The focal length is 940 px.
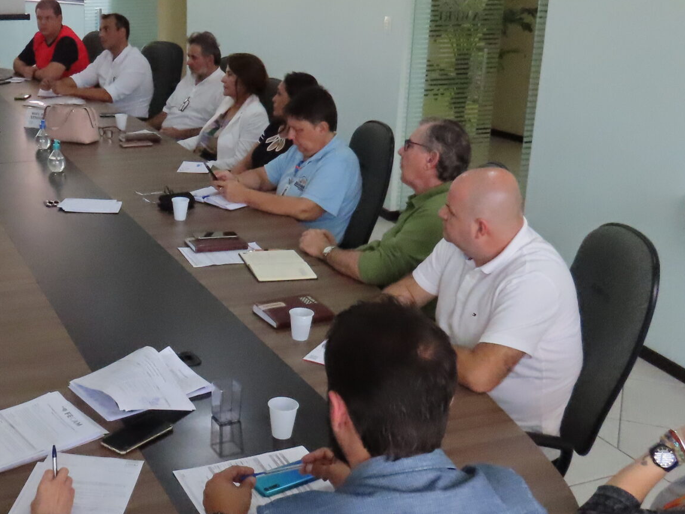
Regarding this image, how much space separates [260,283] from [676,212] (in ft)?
6.93

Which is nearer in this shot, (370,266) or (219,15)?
(370,266)

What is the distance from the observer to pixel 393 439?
1.32 meters

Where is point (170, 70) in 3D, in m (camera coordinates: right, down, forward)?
(-1.26, -1.36, 6.72)

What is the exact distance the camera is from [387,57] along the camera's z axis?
5983mm

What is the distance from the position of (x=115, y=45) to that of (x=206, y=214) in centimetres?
319

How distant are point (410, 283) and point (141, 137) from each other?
2.48m

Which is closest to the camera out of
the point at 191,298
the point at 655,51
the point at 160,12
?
the point at 191,298

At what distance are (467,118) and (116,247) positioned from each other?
12.1 feet

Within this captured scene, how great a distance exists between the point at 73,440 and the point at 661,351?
3159 millimetres

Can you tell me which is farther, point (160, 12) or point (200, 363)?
point (160, 12)

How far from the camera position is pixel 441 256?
2.85m

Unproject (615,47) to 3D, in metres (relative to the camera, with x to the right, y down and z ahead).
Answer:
(1.21, -0.95, 4.46)

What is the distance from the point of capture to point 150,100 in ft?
21.6

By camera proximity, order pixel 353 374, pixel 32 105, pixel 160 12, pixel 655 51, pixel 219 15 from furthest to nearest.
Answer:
1. pixel 160 12
2. pixel 219 15
3. pixel 32 105
4. pixel 655 51
5. pixel 353 374

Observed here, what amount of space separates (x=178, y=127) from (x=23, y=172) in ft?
5.97

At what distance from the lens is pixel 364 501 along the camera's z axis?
1225 millimetres

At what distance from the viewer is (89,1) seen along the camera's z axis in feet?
31.9

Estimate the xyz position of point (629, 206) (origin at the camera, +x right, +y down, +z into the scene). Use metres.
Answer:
(1.27, -0.23, 4.48)

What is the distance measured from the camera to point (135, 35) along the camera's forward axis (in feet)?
31.5

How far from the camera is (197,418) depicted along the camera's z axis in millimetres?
2088

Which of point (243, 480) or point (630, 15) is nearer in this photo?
point (243, 480)

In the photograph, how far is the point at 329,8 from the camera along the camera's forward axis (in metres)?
6.54
